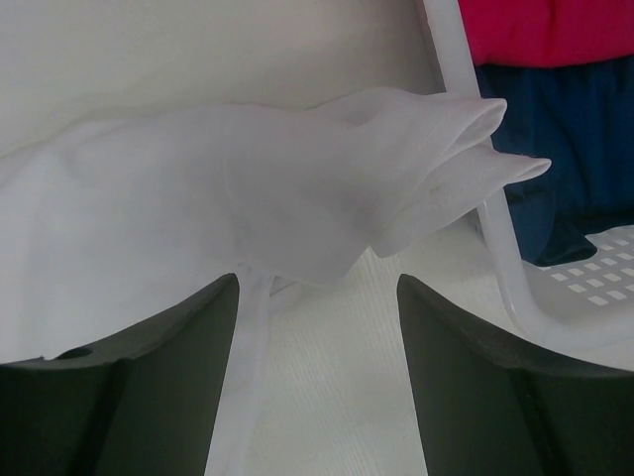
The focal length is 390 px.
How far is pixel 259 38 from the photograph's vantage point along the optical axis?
25.7cm

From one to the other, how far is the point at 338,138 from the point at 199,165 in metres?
0.15

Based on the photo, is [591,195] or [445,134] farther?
[591,195]

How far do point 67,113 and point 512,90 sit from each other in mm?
286

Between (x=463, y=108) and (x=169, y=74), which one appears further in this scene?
(x=169, y=74)

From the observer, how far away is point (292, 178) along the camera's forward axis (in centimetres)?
17.6

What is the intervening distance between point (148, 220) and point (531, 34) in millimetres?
264

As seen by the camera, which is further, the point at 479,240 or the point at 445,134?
the point at 479,240

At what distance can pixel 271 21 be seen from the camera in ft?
0.84

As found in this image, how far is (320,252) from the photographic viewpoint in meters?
0.19

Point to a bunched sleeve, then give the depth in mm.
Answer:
[436, 169], 139 mm

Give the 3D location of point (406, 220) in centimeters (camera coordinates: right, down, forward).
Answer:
(3.4, -0.9, 14.9)

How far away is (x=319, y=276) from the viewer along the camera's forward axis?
7.63 inches

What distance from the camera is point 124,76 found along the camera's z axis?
25.7 cm

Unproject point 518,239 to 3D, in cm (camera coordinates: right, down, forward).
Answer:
(11.4, -0.2, 21.8)

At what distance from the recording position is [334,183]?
0.16m

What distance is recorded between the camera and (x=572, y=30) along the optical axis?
0.21 metres

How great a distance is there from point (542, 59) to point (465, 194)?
142mm
